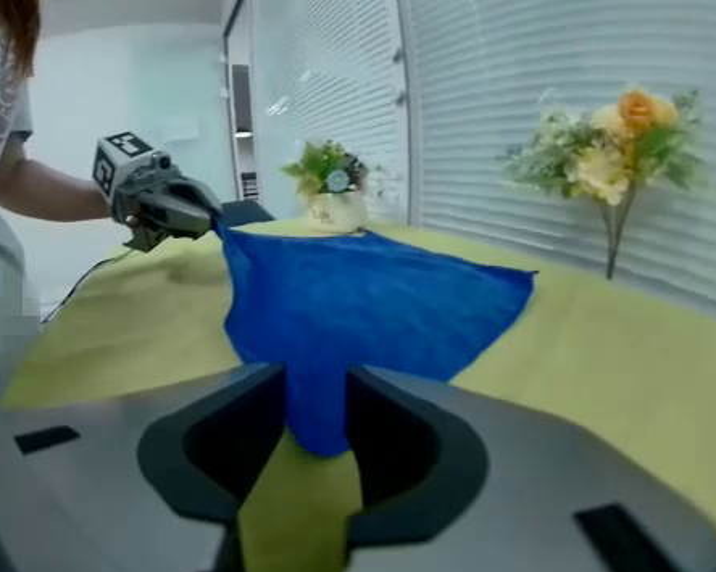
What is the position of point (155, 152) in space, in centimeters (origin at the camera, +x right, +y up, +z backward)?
(-26.5, 17.2, -22.3)

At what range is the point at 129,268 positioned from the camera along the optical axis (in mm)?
287

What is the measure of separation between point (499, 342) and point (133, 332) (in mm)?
298

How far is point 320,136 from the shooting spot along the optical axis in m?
0.69

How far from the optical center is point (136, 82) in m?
1.02

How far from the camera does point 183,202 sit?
22.9cm

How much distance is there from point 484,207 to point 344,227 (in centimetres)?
25.6

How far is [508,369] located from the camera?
0.498ft

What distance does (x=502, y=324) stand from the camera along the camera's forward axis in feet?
0.64

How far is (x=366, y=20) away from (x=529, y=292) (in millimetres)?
674

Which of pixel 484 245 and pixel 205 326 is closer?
pixel 205 326

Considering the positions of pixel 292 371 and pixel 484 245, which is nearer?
pixel 292 371

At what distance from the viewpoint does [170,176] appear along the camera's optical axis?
9.65 inches

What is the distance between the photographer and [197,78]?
1.31 meters

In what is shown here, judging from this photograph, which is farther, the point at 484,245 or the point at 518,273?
the point at 484,245

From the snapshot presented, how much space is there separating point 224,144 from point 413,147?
200.5cm

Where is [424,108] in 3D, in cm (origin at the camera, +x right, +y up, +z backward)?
(14.6, 34.3, -40.8)
